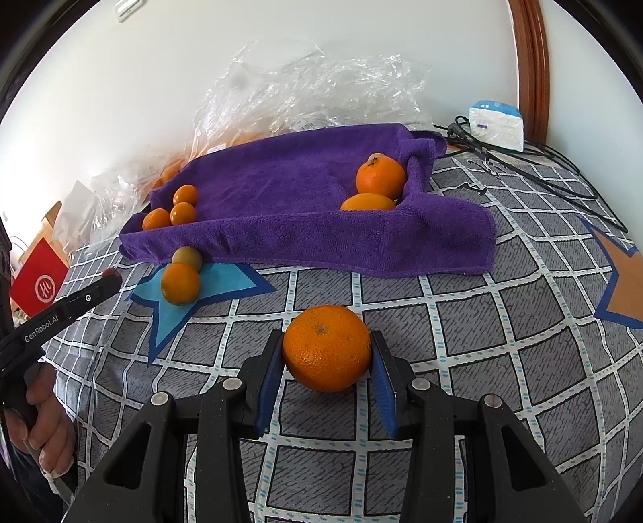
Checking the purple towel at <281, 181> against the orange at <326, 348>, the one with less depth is the orange.
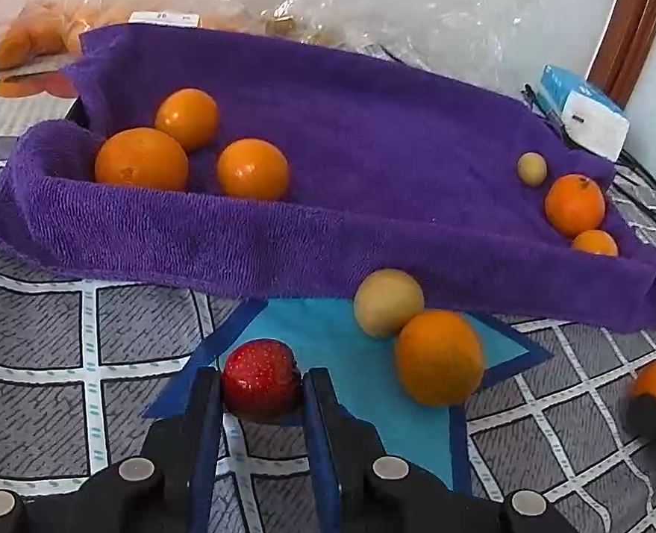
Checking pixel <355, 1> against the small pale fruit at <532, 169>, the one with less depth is the small pale fruit at <532, 169>.
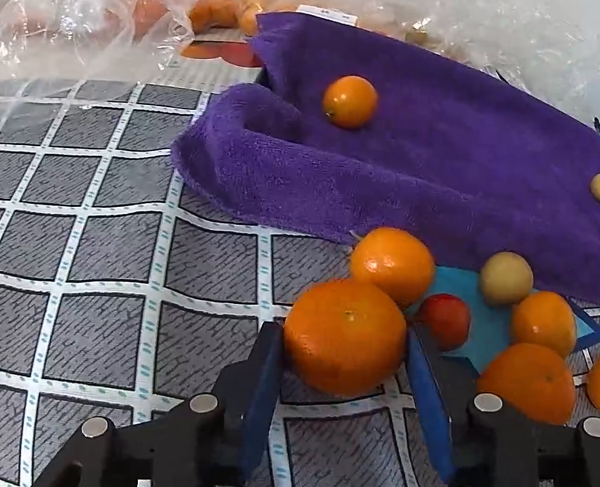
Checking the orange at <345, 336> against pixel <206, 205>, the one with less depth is the orange at <345, 336>.
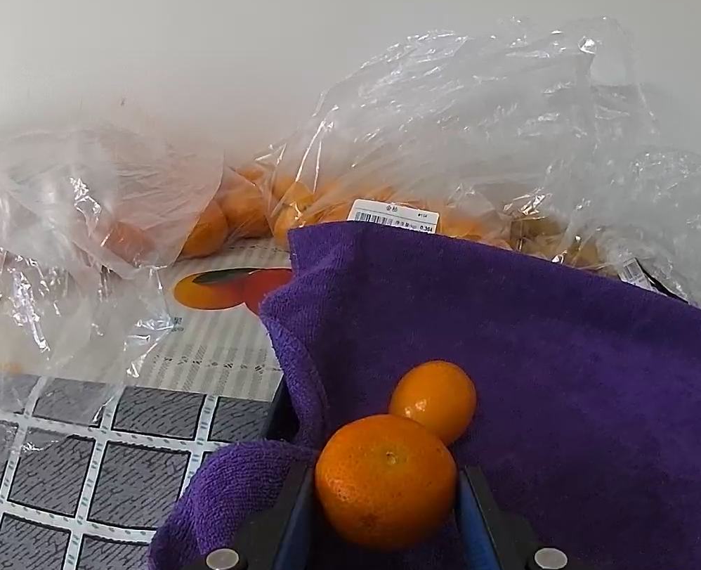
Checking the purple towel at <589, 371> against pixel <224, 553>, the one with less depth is pixel <224, 553>.
